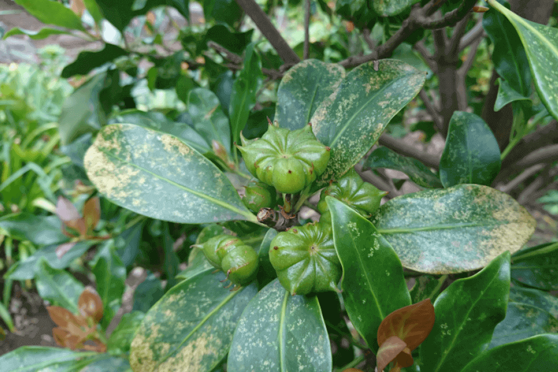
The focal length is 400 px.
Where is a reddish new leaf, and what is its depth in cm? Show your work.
Pixel: (408, 324)
Endpoints: (378, 337), (433, 313)
Size in pixels = √((433 - 378)² + (337 - 313)²) = 60 px
True size ≈ 1.8 cm
Distance from the camera = focal length × true size / size in pixels = 400 × 1.8 / 60 = 12.0 cm
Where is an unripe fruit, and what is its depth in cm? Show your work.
Pixel: (286, 157)
Endpoints: (243, 155), (328, 160)
Size in pixels = √((328 - 243)² + (160 - 155)²) = 85 px
True size ≈ 2.8 cm
Distance from the camera = focal length × true size / size in pixels = 400 × 2.8 / 85 = 13.2 cm
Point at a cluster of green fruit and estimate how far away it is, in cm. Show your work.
Pixel: (296, 243)
Endpoints: (280, 282), (310, 127)
Size in pixels = √((310 - 280)² + (282 - 127)²) = 158 px
True size ≈ 5.2 cm
Distance from the camera = focal length × true size / size in pixels = 400 × 5.2 / 158 = 13.2 cm
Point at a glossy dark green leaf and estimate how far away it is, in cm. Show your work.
Pixel: (160, 177)
Endpoints: (89, 148), (254, 217)
Size in pixels = √((254 - 89)² + (217 - 148)²) = 179 px
True size ≈ 6.8 cm
Distance from the camera = focal length × true size / size in pixels = 400 × 6.8 / 179 = 15.2 cm
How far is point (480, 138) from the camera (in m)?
0.158
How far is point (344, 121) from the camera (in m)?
0.150
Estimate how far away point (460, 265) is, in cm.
12.4
